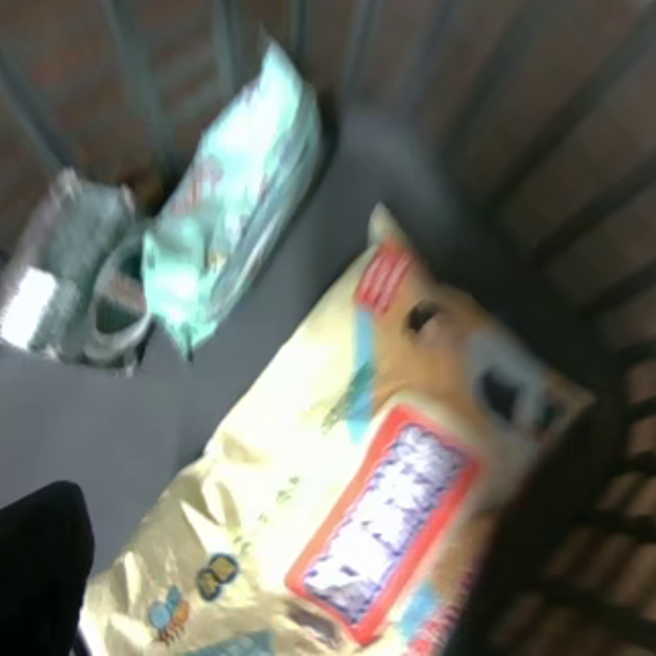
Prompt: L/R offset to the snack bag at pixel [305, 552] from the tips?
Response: 3.9 cm left.

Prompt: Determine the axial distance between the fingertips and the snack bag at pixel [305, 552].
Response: 11.0 cm.

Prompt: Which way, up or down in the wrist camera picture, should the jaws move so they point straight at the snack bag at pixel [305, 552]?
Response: Direction: down.

